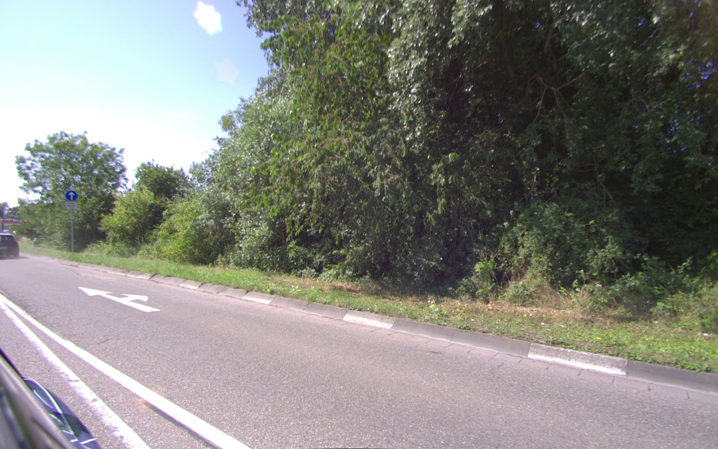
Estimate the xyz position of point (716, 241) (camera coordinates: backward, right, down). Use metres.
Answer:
(-8.99, 8.74, 0.42)

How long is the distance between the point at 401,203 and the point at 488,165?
240cm

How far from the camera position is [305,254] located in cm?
1256

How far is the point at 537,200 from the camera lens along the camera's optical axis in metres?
9.15

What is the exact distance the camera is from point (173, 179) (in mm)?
40435

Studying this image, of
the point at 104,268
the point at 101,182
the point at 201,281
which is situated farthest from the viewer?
the point at 101,182

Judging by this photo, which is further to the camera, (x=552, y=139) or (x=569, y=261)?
(x=552, y=139)

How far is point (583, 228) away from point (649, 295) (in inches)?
74.2

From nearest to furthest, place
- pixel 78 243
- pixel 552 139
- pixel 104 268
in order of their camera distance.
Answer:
pixel 552 139, pixel 104 268, pixel 78 243

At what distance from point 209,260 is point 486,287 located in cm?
1153

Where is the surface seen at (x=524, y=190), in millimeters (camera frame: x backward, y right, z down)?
(-10825, 4956, -917)

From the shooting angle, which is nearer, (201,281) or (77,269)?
(201,281)

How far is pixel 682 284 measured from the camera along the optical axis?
683cm

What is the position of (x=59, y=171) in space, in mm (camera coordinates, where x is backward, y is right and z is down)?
(-30102, -23715, -4009)

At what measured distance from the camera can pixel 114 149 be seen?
35568 millimetres

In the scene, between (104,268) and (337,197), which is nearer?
(337,197)

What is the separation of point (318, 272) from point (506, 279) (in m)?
5.97

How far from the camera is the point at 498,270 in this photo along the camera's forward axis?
358 inches

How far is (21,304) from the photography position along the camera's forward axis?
7677mm

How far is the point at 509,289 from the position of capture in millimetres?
8366

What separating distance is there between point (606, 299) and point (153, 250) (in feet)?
65.0

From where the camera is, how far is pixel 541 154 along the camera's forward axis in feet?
34.8

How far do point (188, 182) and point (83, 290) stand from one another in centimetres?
2782
